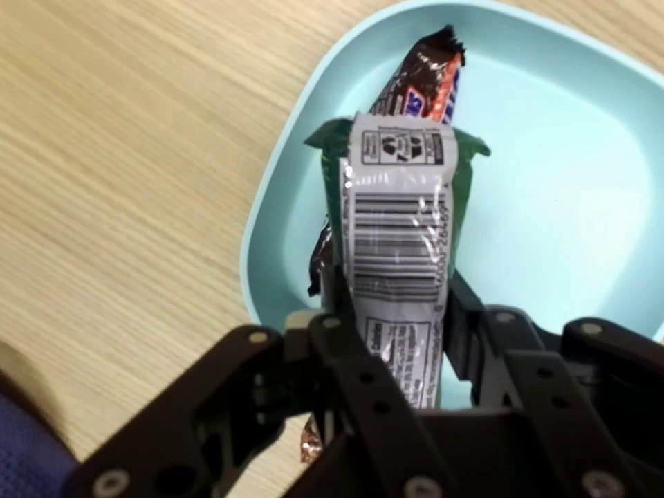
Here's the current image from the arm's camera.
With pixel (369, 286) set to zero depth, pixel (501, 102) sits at 8.3 centimetres.
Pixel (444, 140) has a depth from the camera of 15.3 centimetres.
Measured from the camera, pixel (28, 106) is 25.3 centimetres away.
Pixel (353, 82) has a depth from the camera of 24.0 centimetres.
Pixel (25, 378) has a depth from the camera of 28.5 centimetres.
